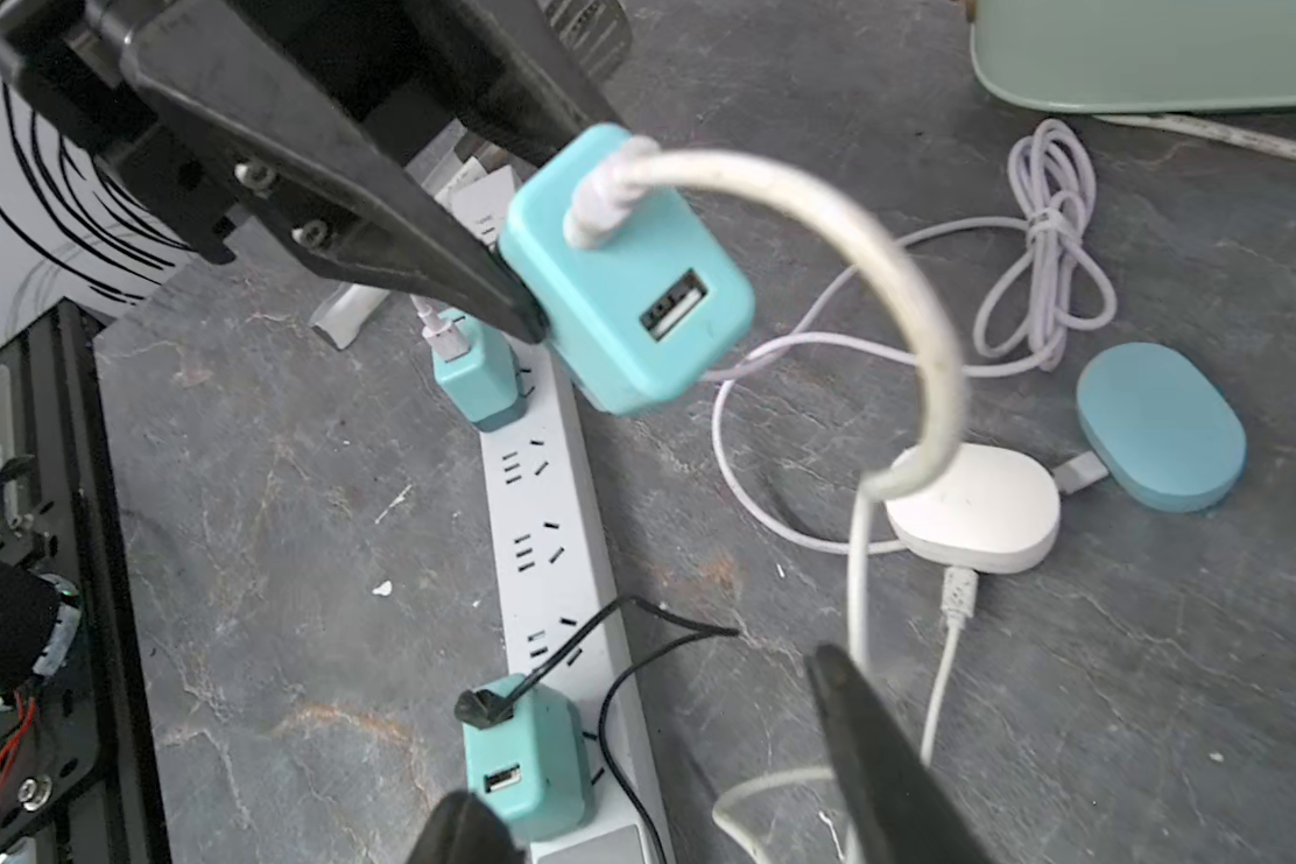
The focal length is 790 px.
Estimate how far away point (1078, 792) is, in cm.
27.3
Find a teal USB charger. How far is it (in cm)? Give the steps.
Pixel: (622, 275)
Edges: (537, 175), (699, 377)
Span in pixels = √((699 - 537)² + (377 - 175)²) = 259 px
Physical span ≈ 4.0 cm
Distance from the camera = focal length · physical span / span in pixels = 790 · 4.0 / 259 = 12.2 cm
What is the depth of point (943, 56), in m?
0.476
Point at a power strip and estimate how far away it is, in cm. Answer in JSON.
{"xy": [562, 553], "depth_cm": 35.6}
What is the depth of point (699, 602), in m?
0.343
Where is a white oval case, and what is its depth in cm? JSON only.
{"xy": [977, 507], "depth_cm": 30.1}
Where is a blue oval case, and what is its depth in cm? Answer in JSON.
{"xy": [1159, 426], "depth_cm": 30.3}
